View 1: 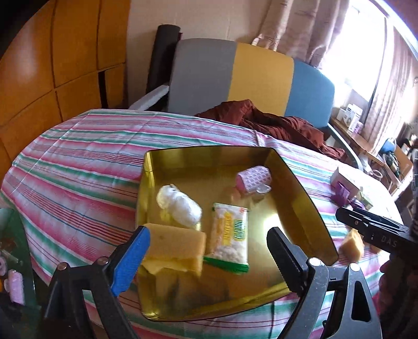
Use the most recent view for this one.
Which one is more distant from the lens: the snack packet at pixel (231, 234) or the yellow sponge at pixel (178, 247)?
The snack packet is farther.
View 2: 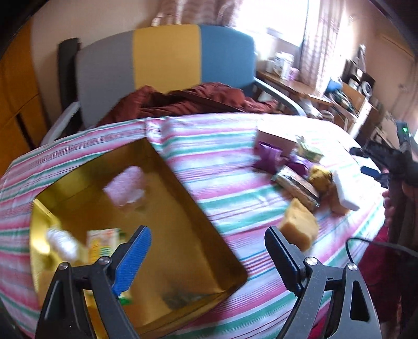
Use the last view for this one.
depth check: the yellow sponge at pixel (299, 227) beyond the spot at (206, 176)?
No.
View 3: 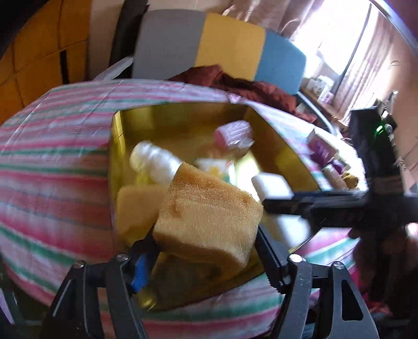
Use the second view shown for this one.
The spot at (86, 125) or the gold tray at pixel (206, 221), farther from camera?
The spot at (86, 125) lies farther out.
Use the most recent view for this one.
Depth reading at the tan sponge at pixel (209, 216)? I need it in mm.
Approximately 99mm.
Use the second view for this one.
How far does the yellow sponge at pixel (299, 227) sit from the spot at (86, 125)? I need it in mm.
Estimated: 1116mm.
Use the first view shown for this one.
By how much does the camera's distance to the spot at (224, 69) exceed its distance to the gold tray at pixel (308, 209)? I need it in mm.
538mm more distance.
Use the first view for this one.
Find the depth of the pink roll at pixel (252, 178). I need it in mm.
The pink roll at pixel (252, 178) sits about 288mm away.
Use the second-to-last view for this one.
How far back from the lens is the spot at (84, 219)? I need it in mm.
It's roughly 207mm from the lens.
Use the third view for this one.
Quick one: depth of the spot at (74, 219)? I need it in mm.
Roughly 149mm.
